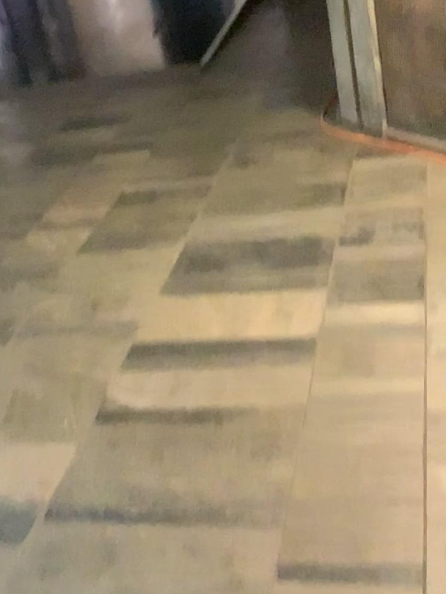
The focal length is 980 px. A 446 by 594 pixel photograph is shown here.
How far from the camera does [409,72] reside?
13.7 feet

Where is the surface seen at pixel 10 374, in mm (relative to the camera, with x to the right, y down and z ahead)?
(-669, 245, 3080)

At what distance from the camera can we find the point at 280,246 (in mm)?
3621

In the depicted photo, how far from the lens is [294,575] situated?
2125 mm

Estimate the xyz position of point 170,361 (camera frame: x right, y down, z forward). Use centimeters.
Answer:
(-16, 19, 301)

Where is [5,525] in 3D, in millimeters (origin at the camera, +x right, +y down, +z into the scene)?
(-530, 555, 2422)

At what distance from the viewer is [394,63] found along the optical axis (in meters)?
4.23

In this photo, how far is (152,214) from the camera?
4125 mm

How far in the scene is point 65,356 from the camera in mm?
3135

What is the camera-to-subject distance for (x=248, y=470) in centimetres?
247

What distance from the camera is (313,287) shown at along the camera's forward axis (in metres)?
3.30

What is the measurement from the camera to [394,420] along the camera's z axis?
2.56 meters
